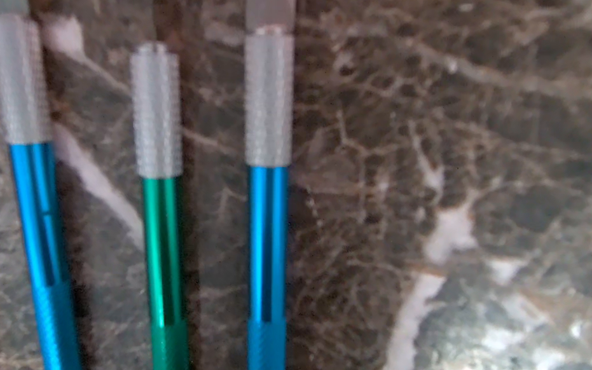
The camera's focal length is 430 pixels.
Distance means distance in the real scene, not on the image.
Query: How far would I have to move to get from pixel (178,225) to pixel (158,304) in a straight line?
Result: 1.6 cm.
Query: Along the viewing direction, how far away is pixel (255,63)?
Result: 7.2 cm.
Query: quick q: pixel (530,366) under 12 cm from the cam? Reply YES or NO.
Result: YES.
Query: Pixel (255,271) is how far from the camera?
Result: 7.9 cm.
